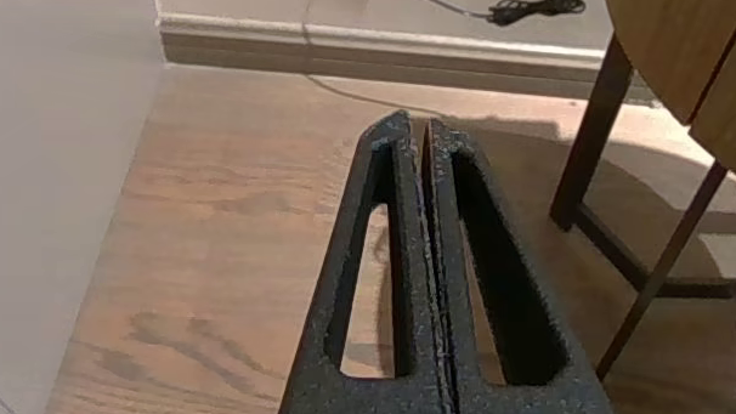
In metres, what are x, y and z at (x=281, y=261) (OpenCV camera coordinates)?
(-0.105, 0.064, 0.950)

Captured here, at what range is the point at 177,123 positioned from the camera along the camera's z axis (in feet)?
3.51

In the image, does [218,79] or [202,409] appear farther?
[218,79]

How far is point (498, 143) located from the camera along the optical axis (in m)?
1.05

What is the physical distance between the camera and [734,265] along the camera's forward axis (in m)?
0.92

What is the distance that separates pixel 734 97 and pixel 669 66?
45 mm

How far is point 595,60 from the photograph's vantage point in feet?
3.37

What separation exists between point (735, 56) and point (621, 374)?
0.55 metres

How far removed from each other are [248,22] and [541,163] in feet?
1.42

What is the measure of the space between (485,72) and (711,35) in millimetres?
678

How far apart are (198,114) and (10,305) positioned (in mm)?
505

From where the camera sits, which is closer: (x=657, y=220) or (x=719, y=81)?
(x=719, y=81)

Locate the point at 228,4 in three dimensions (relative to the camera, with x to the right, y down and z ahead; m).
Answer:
(-0.185, -0.270, 1.031)

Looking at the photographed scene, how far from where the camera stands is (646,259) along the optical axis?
0.94 metres

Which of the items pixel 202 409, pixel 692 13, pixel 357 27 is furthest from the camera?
pixel 357 27

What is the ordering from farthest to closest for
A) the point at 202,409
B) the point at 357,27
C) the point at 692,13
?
the point at 357,27
the point at 202,409
the point at 692,13

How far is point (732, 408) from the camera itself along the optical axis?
2.767 ft

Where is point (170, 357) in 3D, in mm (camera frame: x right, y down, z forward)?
(-219, 166, 877)

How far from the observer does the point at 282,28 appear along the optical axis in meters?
1.05

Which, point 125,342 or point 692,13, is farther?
point 125,342

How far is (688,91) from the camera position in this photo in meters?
0.43

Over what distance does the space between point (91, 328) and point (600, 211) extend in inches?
24.54

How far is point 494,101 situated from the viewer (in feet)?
3.58
